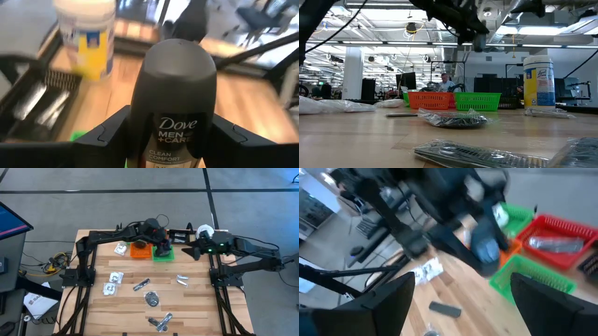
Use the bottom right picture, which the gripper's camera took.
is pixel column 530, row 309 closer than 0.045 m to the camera No
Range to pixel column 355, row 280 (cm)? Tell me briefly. In this image, the depth of pixel column 355, row 280 is roughly 267.0 cm.
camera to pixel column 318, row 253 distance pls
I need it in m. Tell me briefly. From where the picture was taken, pixel column 318, row 253 is about 4.286 m away.
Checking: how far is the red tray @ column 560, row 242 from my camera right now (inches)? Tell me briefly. Measured from the camera, the red tray @ column 560, row 242 is 16.2 in away.
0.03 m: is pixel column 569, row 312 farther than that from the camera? Yes
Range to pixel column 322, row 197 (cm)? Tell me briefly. From the viewpoint of this photo, pixel column 322, row 197 is 458.7 cm away.
